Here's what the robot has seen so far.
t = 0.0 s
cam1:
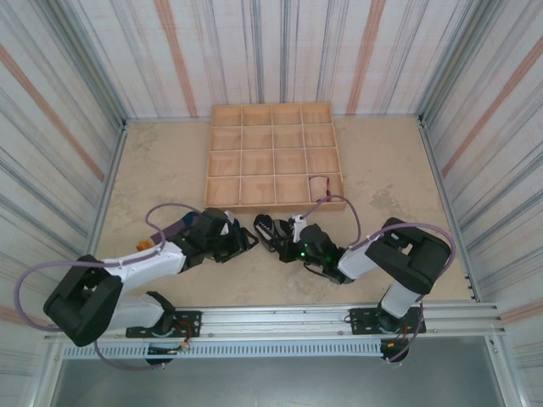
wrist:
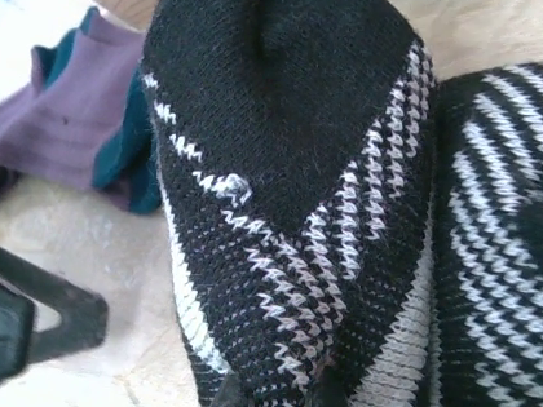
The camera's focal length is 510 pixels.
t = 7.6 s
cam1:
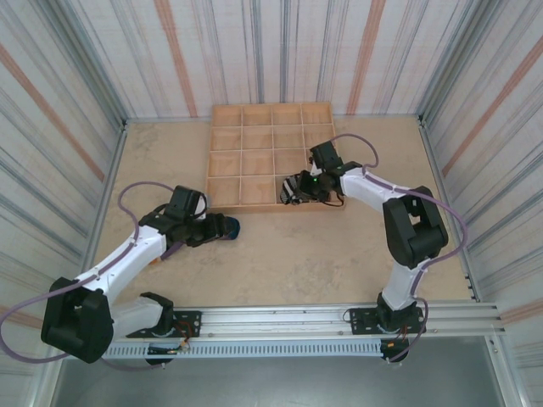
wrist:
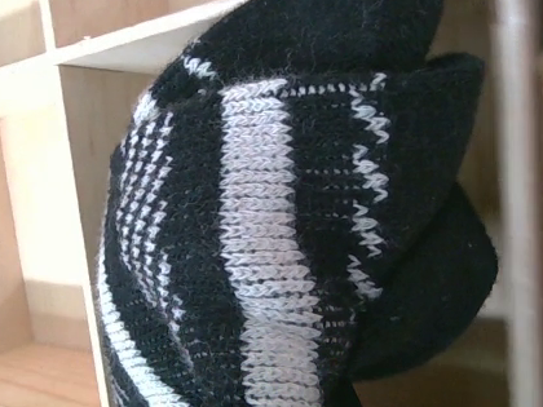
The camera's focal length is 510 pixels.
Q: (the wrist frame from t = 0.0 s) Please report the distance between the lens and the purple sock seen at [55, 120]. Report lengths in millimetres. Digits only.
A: 272
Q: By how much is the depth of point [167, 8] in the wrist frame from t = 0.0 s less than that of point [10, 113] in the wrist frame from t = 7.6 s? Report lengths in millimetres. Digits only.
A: 125
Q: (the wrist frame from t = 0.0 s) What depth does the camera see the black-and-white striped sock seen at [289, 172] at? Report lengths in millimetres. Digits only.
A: 87
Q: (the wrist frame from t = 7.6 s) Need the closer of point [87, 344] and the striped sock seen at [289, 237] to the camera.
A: striped sock seen at [289, 237]
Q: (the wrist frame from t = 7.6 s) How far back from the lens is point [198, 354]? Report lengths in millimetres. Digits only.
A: 74
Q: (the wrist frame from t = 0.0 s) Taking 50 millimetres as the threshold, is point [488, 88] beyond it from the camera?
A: Yes
